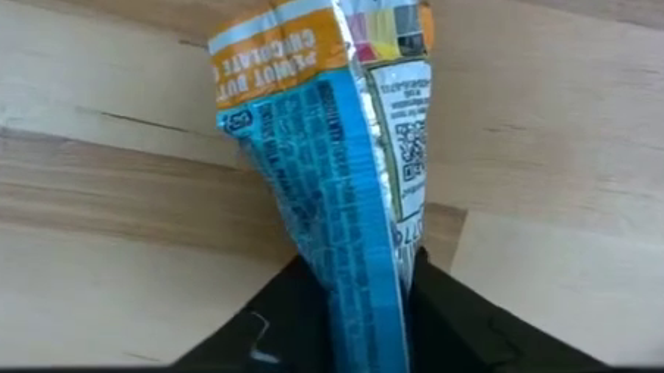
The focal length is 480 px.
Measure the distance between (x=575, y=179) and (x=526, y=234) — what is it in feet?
0.053

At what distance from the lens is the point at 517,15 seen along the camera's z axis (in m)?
0.096

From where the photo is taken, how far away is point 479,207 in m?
0.109

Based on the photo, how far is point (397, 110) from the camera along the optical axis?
80 mm

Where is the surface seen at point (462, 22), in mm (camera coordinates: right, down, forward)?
(26, -33, 96)

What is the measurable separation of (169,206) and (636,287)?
113mm

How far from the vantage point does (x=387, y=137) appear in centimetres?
7.9

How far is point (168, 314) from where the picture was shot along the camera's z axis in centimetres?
11.5

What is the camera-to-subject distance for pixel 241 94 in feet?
0.264

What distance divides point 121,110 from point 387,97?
2.26 inches

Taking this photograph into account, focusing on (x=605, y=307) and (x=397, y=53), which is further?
(x=605, y=307)

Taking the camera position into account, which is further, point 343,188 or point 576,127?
point 576,127

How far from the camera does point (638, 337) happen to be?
0.399 ft

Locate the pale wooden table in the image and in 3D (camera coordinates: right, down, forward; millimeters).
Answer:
[15, 135], at (-69, -11, 100)

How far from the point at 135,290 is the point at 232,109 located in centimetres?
5.8

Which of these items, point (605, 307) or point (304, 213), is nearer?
point (304, 213)

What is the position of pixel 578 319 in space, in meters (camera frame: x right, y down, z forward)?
(0.061, 0.033, 0.119)

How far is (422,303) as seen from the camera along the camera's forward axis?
78 mm
